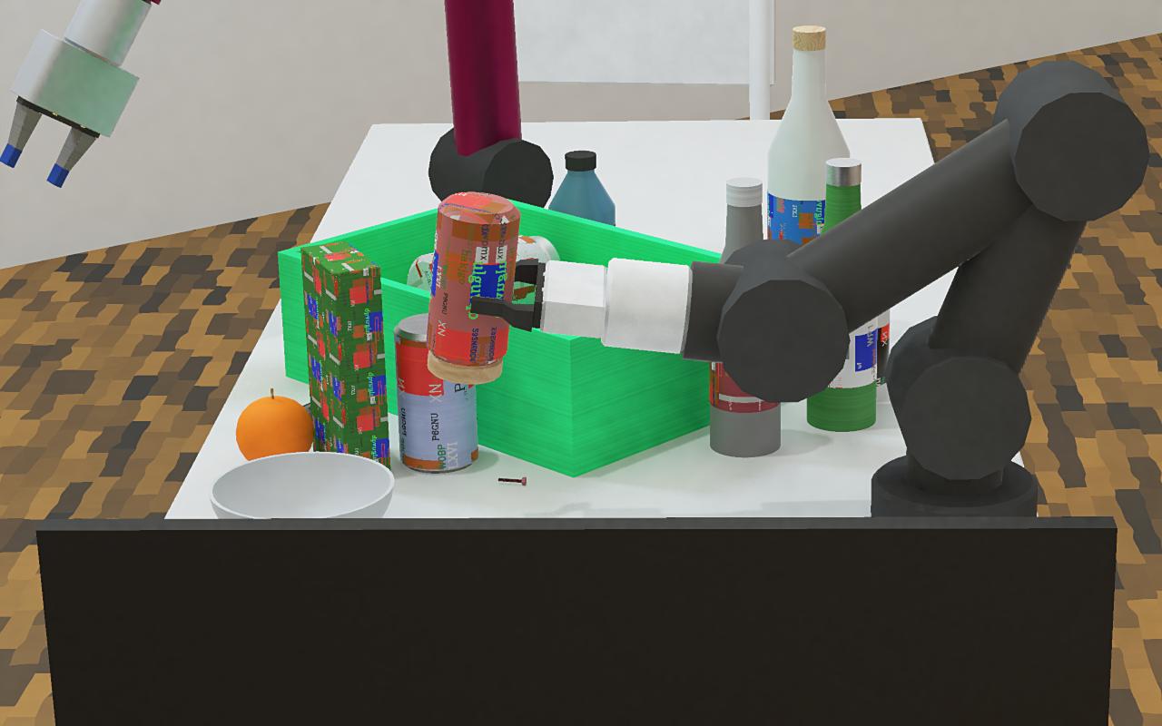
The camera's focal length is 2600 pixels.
Q: i need the depth for the can near (431, 407)
I need it in m. Just the number.
A: 2.15
Q: At what distance from the camera does the bowl near (303, 487) appear? I need it in m. Just the number.
A: 2.08
Q: From this vantage point, how far off is the surface at (892, 327)? I need it in m. Just the number.
A: 2.50
Q: Where along the depth axis is the surface at (969, 390), counting from the camera? I need it in m. Just the number.
A: 1.96
Q: Looking at this photo, what's the depth of the box near (345, 351)? I need it in m. Just the number.
A: 2.11
Q: What's the straight distance from the surface at (892, 327) over to the box near (345, 351)? I need it in m. Just the number.
A: 0.63
